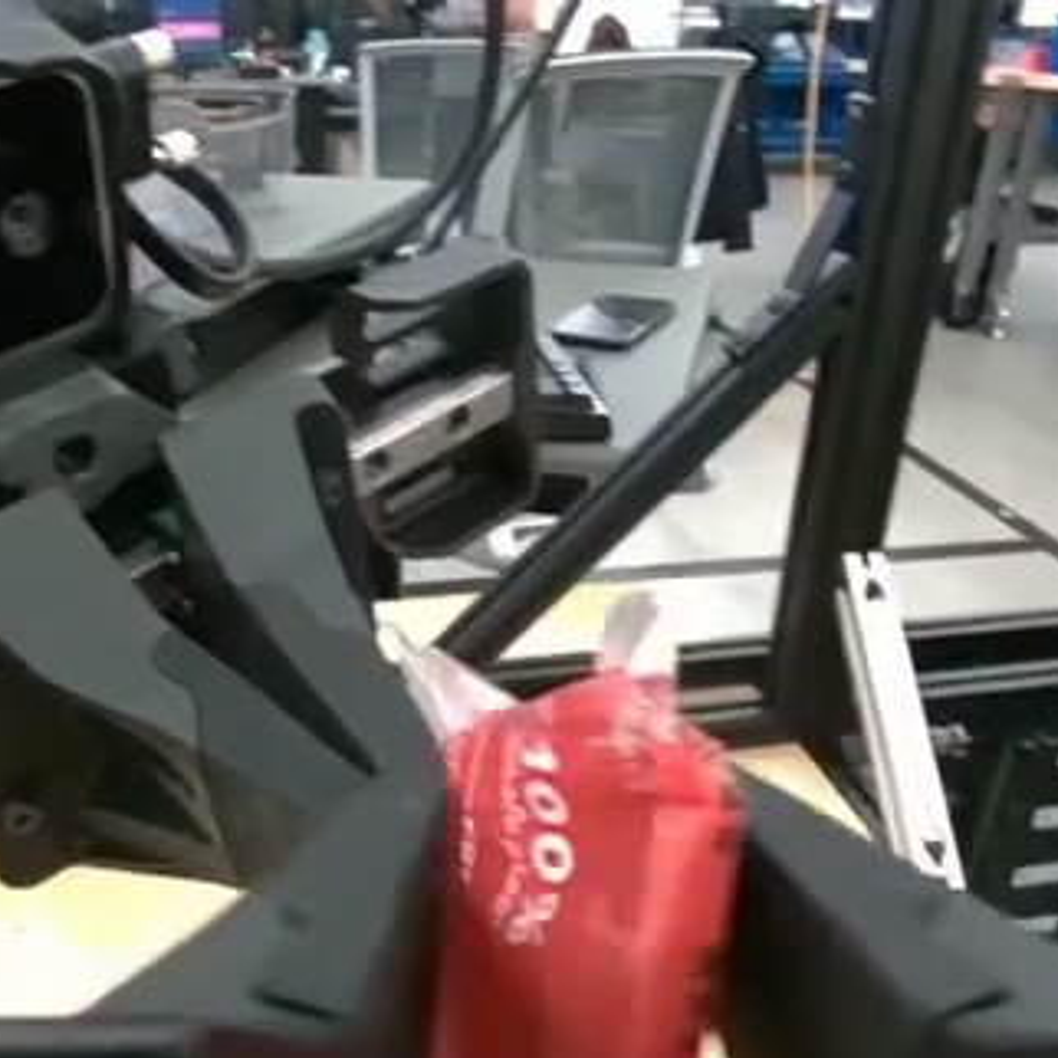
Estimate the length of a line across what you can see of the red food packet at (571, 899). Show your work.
Real span ~ 2.3 cm
Edges: (447, 891), (726, 911)
Span in pixels = sqrt((726 - 447)**2 + (911 - 891)**2) = 280 px
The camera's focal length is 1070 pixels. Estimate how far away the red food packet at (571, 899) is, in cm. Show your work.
Depth = focal length * real span / span in pixels = 1070 * 2.3 / 280 = 8.8 cm
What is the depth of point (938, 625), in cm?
60.7
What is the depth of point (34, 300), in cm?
15.6
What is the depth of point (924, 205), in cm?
41.6
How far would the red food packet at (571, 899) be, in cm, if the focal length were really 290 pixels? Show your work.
Depth = focal length * real span / span in pixels = 290 * 2.3 / 280 = 2.4 cm
